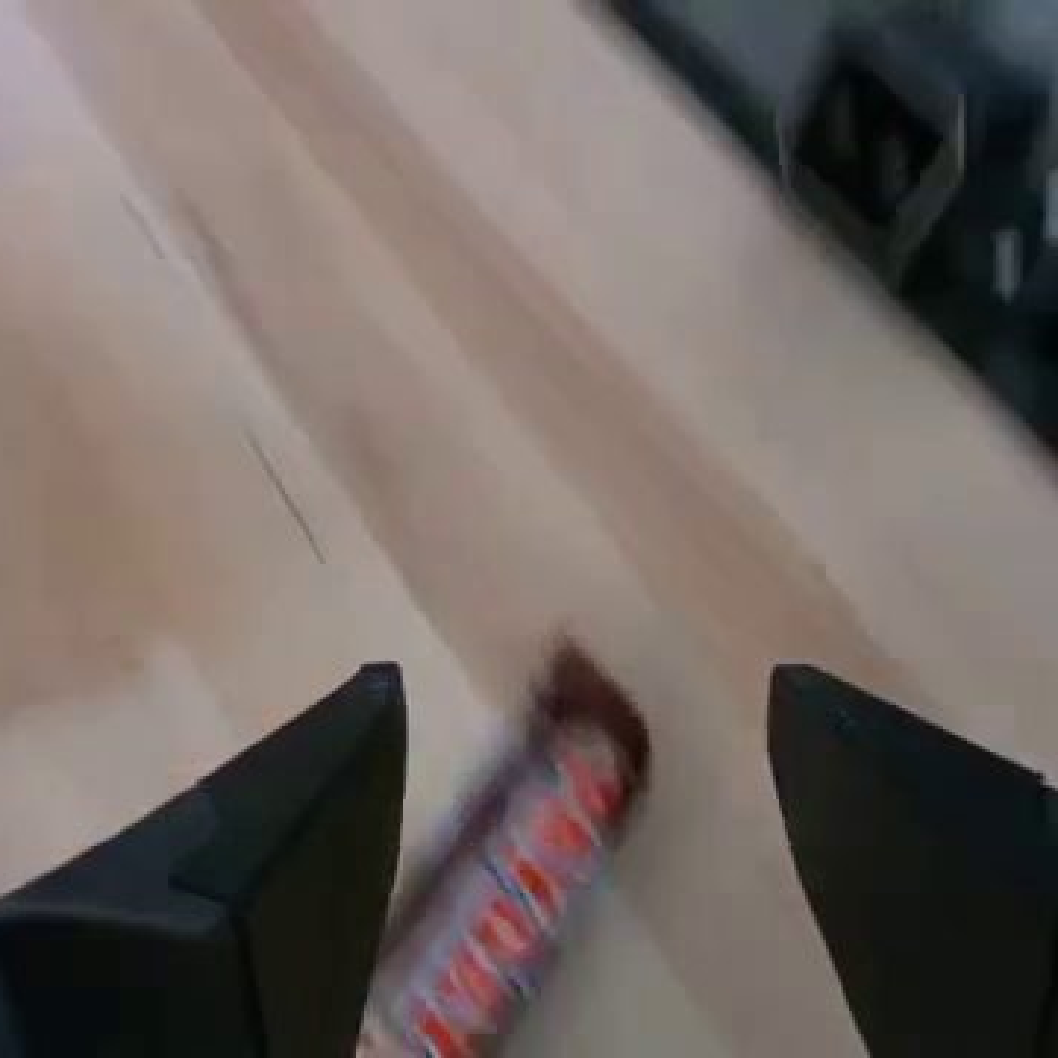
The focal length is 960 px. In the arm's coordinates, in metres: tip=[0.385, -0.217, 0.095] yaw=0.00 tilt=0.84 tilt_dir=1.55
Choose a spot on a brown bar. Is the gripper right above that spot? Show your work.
Brown bar: at (521, 877)
Where the gripper would land: (557, 823)
Error right in the picture: about -0.006 m
Error up in the picture: about -0.009 m
Picture right, in the arm's axes = (cos(yaw), sin(yaw)) = (cos(0.00), sin(0.00)) = (1.000, 0.000)
Picture up, in the arm's axes = (-sin(yaw), cos(yaw)) = (0.000, 1.000)
Move = error right * picture right + error up * picture up = -0.006 * (1.000, 0.000) + (-0.009) * (0.000, 1.000) = (-0.006, -0.009) m
New position = tip + move = (0.385, -0.217) + (-0.006, -0.009) = (0.379, -0.226) m
Distance to move = sqrt((-0.006)^2 + (-0.009)^2) = 0.011 m
Lined up (within 0.02 m)? 0.011 < 0.02, so yes
